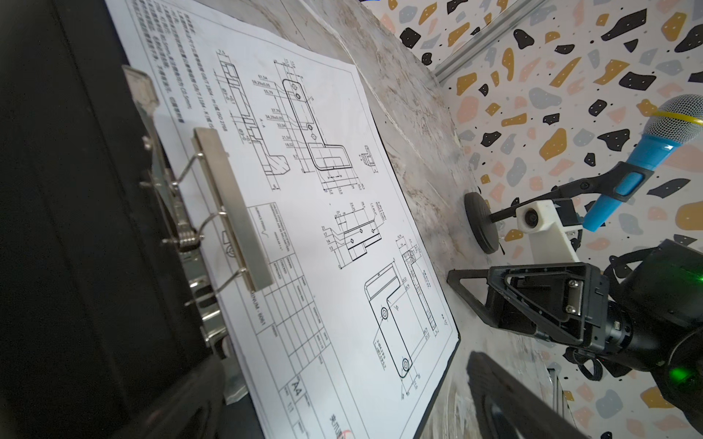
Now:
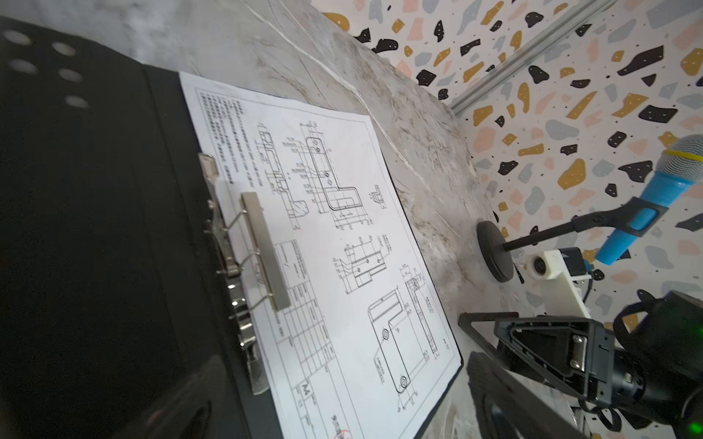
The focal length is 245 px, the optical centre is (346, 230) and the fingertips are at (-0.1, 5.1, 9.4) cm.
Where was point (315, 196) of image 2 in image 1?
[297, 152]
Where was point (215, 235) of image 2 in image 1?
[158, 189]
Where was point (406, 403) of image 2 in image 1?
[409, 388]
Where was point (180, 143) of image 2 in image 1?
[96, 55]
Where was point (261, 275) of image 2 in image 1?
[231, 246]
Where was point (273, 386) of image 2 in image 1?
[253, 390]
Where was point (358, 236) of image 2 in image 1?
[349, 202]
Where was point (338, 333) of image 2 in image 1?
[332, 315]
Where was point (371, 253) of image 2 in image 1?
[364, 222]
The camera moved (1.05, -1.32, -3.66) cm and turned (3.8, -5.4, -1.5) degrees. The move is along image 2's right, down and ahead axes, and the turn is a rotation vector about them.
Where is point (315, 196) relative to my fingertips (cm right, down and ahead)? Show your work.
Match in image 1: (297, 152)
Lens distortion: small
Corrected for the turn = (297, 152) rotated by (-3.8, 5.4, 1.5) degrees = (323, 170)
Shift in y = 170 - 196 = -26 px
Pixels from centre = 170 - 230 = -60 px
Depth = (focal length * move down - pixels from centre * move ahead) / shift = (245 * (-1.32) - (-60) * (-3.66)) / (-26) = (-323.4 - 219.6) / (-26) = -543 / (-26) = 20.9 cm
Right of the camera ~ -2.7 cm
Down from the camera ~ -2.7 cm
Offset = (right, down, depth) - fingertips = (-2.7, -2.7, 20.9) - (-0.1, 5.1, 9.4) = (-2.6, -7.8, 11.5) cm
If I closed now, would that point be between the fingertips? no
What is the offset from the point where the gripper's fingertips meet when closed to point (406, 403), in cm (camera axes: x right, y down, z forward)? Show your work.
Match in image 1: (409, 388)
Lens distortion: small
Corrected for the turn = (409, 388) rotated by (-3.8, 5.4, 1.5) degrees = (433, 419)
Shift in x = 433 - 406 = 27 px
Pixels from centre = 433 - 346 = 87 px
Depth = (focal length * move right - pixels from centre * move ahead) / shift = (245 * 1.05 - 87 * (-3.66)) / 27 = (257.25 - (-318.42)) / 27 = 575.67 / 27 = 21.3 cm
Right of the camera ~ 5.2 cm
Down from the camera ~ 14.0 cm
Offset = (right, down, depth) - fingertips = (5.2, 14.0, 21.3) - (-0.1, 5.1, 9.4) = (5.3, 8.9, 11.9) cm
If I closed now, would that point be between the fingertips? no
